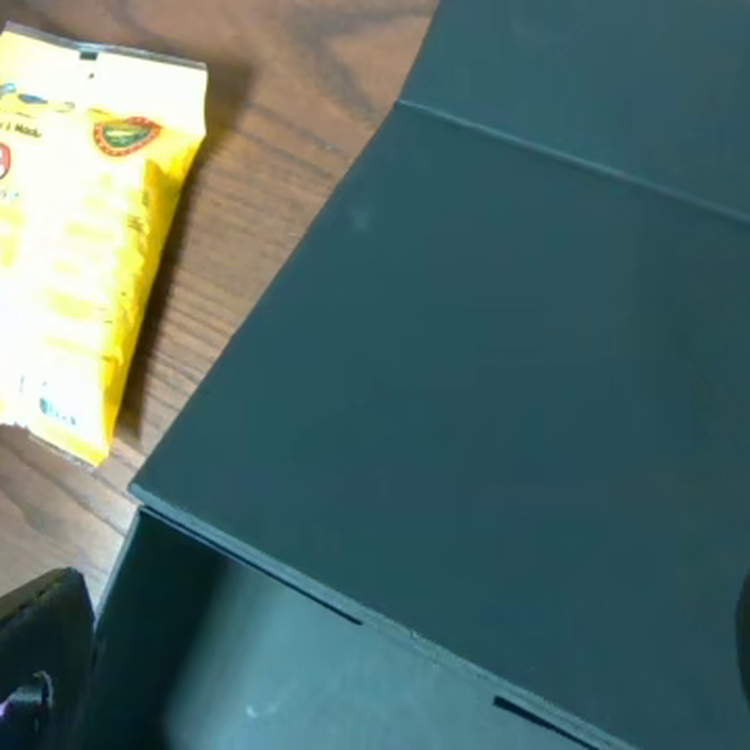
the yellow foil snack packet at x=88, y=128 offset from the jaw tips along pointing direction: 8.8 inches
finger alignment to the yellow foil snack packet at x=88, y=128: left: 5.2 inches; up: 1.9 inches
